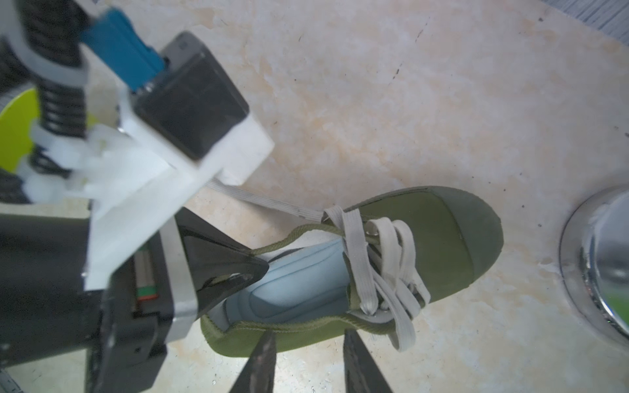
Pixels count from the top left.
Operator: Which way to the shoe at (x=387, y=254) from the tool tip, left or right?
Robot: To reach the shoe at (x=387, y=254), the hand has to go right.
Operator: Determine the axial distance between the fingertips and the light-blue insole at (x=291, y=287). (in m)
Robot: The axial distance from the jaws to the light-blue insole at (x=291, y=287) is 0.086m.
Operator: Need the left-right offset of the light-blue insole at (x=291, y=287) wrt the fingertips. (in m)
Robot: Relative to the jaws, the side-to-side position of the light-blue insole at (x=291, y=287) is 0.019m to the left.
Operator: find the forward offset of the shoe at (x=387, y=254) from the fingertips along the approach axis
(in m)
Robot: The along-axis distance from the fingertips to the shoe at (x=387, y=254) works out to 0.048m.
